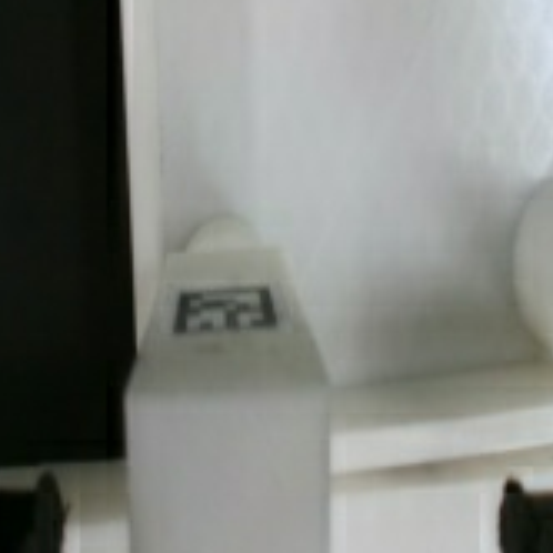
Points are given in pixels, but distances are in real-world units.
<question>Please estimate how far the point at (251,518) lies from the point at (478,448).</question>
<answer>9.9 centimeters</answer>
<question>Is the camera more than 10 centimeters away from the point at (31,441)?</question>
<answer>Yep</answer>
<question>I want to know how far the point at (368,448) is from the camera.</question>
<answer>15.5 centimeters</answer>
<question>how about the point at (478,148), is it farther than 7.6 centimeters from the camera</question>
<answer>Yep</answer>
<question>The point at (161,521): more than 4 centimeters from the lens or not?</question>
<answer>Yep</answer>
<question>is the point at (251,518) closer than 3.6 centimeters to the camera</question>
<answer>Nope</answer>
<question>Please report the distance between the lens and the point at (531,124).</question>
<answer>18.0 centimeters</answer>
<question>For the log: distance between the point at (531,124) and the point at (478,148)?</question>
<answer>1.8 centimeters</answer>
